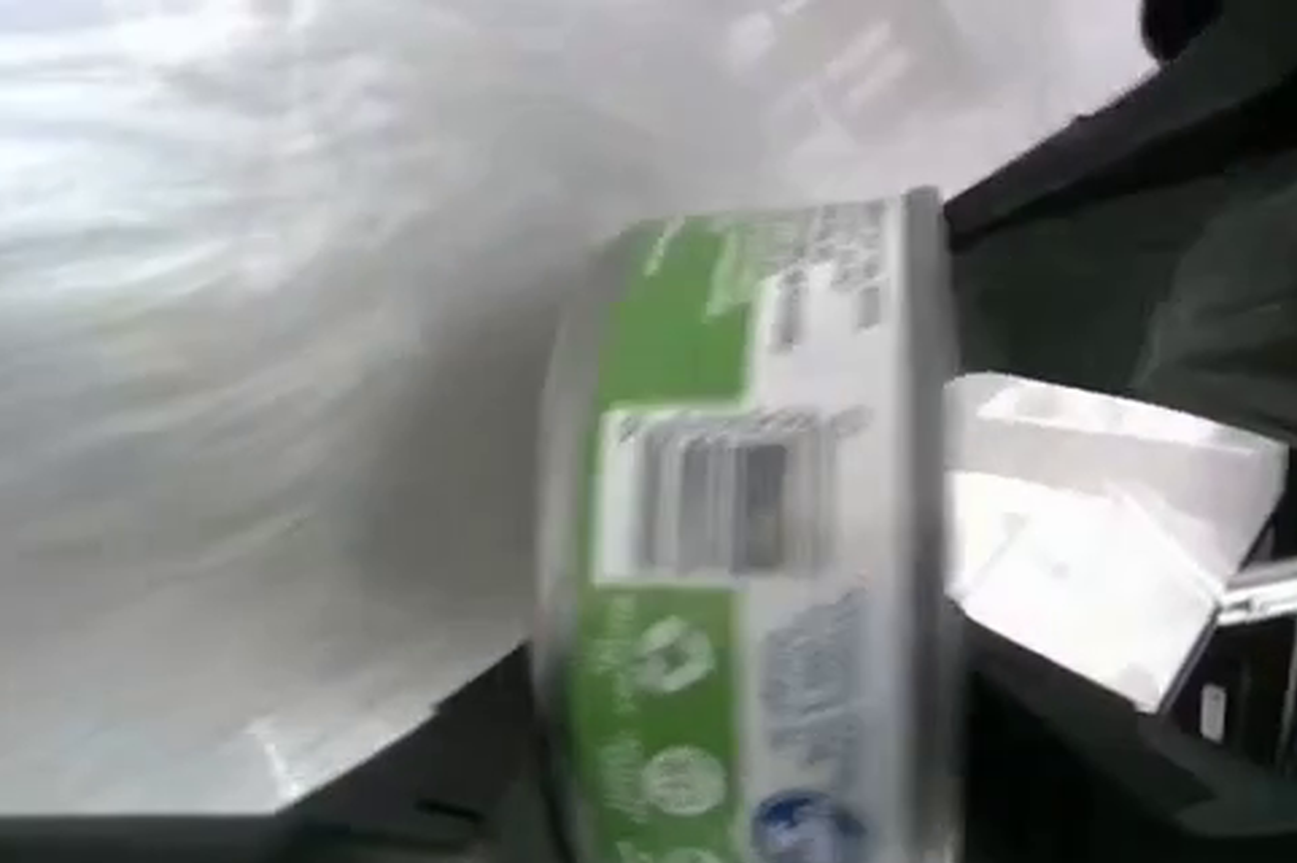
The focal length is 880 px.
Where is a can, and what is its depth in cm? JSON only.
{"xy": [745, 656], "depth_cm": 6.8}
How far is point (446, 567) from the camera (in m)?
0.115
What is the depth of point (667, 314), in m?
0.078
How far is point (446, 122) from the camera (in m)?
0.102
